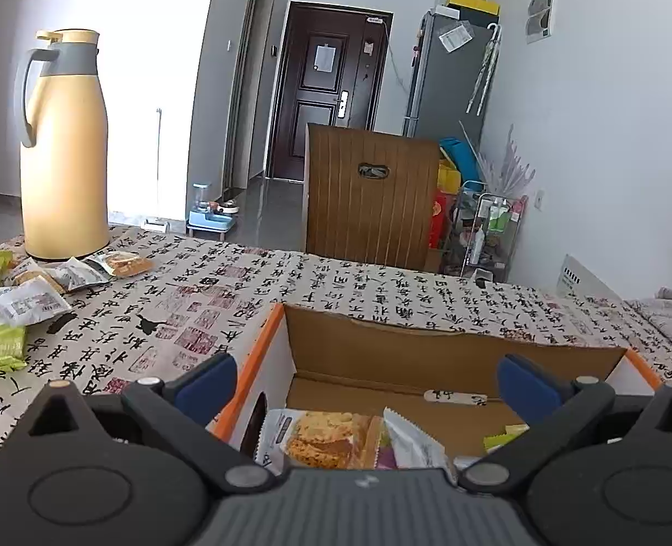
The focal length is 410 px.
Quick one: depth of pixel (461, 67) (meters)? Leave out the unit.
2.57

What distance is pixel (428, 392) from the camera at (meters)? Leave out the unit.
0.34

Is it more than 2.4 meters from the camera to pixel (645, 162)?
no

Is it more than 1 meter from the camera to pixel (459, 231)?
yes

